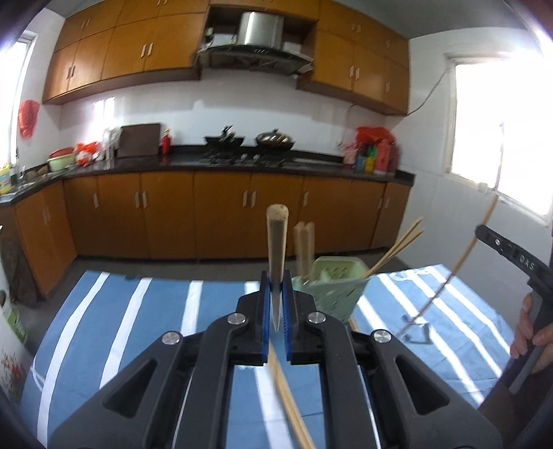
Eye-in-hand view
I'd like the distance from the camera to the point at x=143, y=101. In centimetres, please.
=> 139.1 centimetres
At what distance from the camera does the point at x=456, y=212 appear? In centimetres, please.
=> 129.2 centimetres
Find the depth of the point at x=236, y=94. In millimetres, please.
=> 1602 millimetres
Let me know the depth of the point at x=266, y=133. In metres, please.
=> 1.534 metres
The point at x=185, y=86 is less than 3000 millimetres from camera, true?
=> yes
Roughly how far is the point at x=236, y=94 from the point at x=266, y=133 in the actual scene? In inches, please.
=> 20.9 inches
